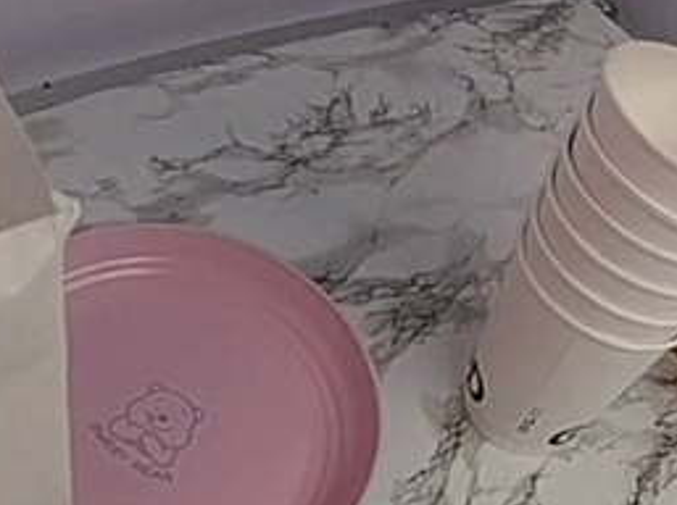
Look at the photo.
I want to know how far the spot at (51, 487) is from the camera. 5.7 inches
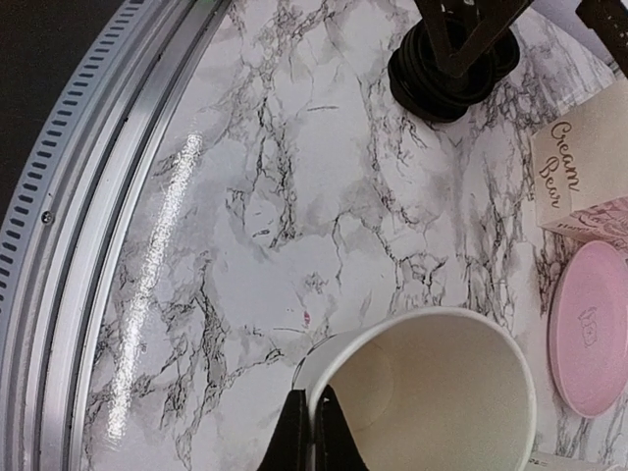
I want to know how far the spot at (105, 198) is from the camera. 9.2 inches
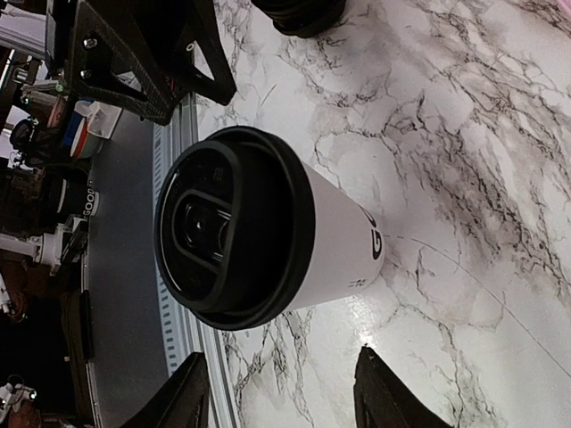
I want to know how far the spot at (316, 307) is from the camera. 8.7 inches
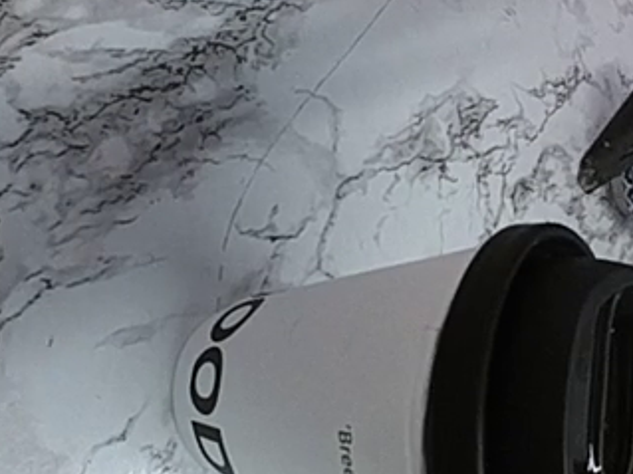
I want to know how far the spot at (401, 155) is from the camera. 11.4 inches
